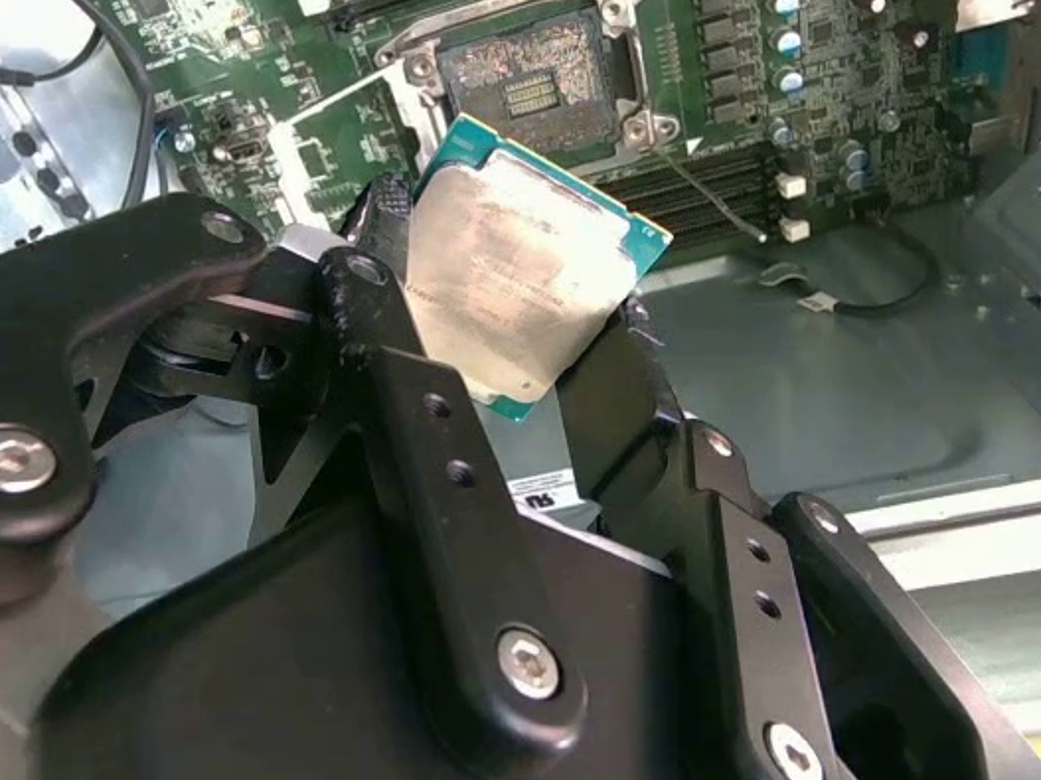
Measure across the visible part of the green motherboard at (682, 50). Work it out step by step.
Real size ~ 30.4 cm
Endpoints: (145, 50), (1004, 50)
Size in pixels = 1004 - 145 = 859 px
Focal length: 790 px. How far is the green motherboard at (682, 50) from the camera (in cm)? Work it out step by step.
Depth = focal length * real size / size in pixels = 790 * 30.4 / 859 = 28.0 cm
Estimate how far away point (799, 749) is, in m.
0.07
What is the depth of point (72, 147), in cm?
32.2
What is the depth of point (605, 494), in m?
0.12
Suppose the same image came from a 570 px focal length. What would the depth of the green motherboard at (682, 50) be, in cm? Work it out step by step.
Depth = focal length * real size / size in pixels = 570 * 30.4 / 859 = 20.2 cm
